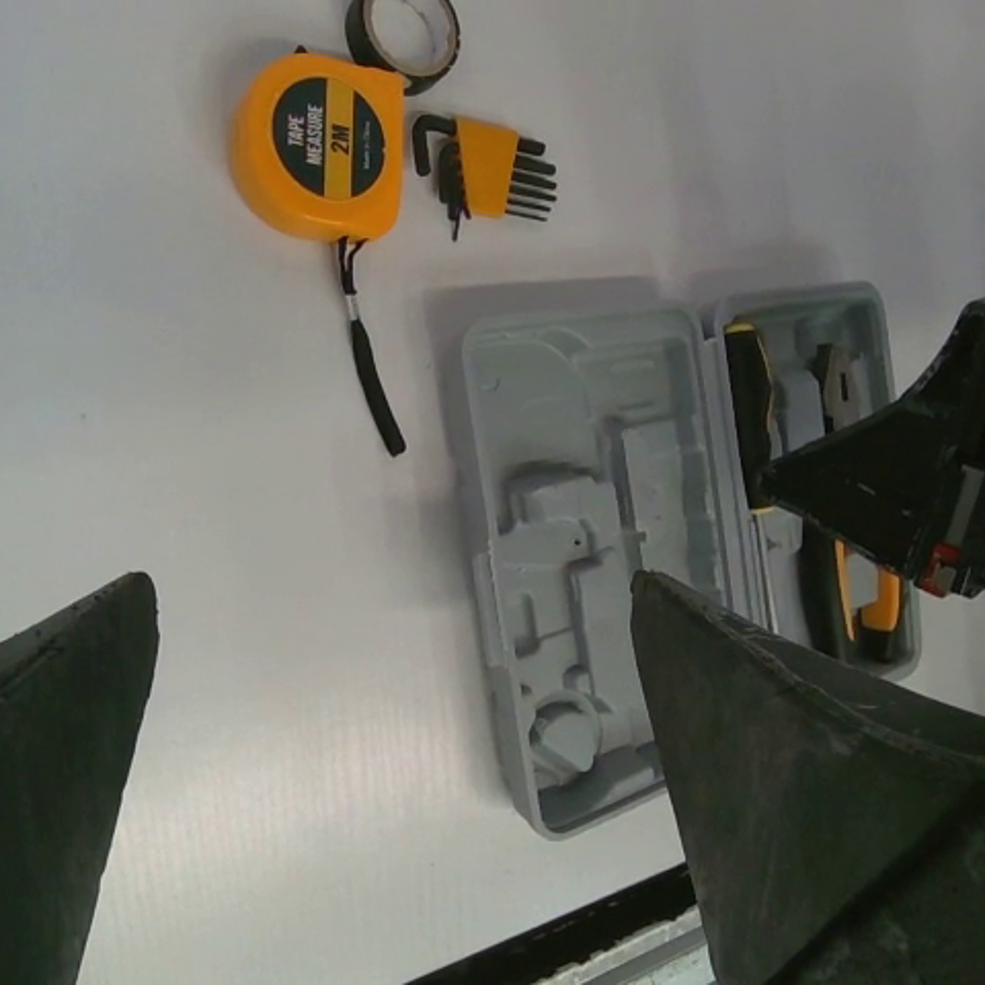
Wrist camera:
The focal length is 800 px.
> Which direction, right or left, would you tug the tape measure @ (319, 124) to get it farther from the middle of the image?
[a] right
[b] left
b
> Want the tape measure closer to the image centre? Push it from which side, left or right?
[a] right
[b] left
b
